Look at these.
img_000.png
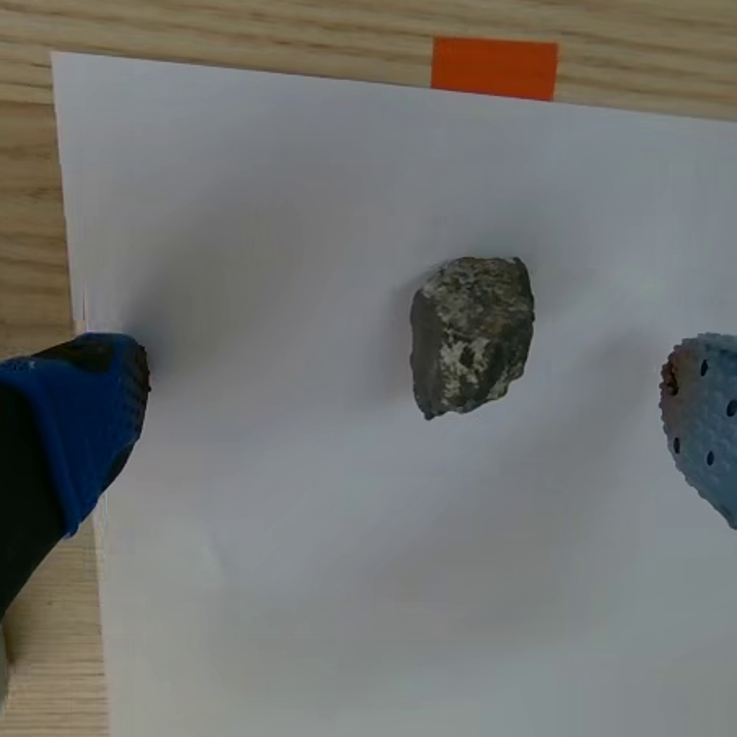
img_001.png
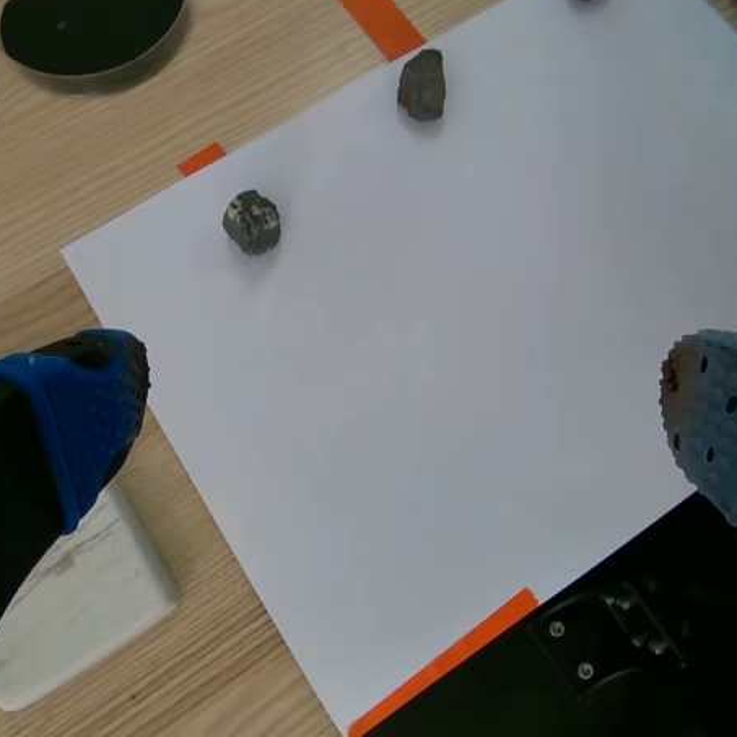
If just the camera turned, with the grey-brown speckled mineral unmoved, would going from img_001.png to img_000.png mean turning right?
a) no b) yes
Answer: a
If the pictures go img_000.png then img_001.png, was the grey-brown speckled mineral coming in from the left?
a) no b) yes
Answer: a
